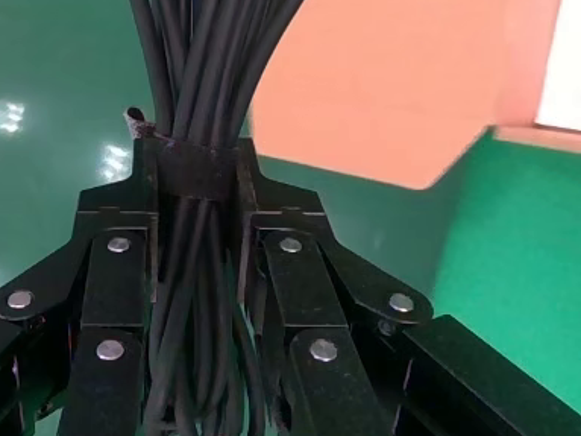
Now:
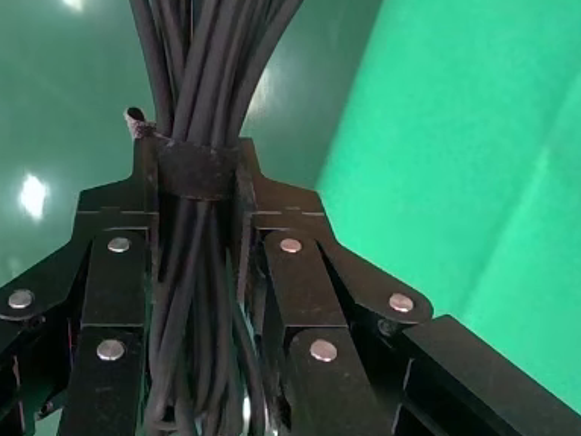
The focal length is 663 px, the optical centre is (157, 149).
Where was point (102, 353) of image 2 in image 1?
on the gripper
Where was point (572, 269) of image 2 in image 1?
out of view
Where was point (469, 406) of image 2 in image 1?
on the gripper
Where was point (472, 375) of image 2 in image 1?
on the gripper
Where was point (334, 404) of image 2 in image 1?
on the gripper
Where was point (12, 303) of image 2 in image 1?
on the gripper
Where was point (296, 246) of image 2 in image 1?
on the gripper
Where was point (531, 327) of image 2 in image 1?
out of view
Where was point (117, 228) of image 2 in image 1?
on the gripper
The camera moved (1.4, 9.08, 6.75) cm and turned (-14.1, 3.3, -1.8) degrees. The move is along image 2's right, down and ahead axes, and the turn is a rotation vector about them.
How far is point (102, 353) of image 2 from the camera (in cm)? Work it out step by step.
Same point in image 1: it moves with the camera, so can't triangulate
Depth ≈ 9.4 cm
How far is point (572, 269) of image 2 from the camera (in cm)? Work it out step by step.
Same point in image 1: out of view, so can't triangulate
Depth ≈ 33.8 cm
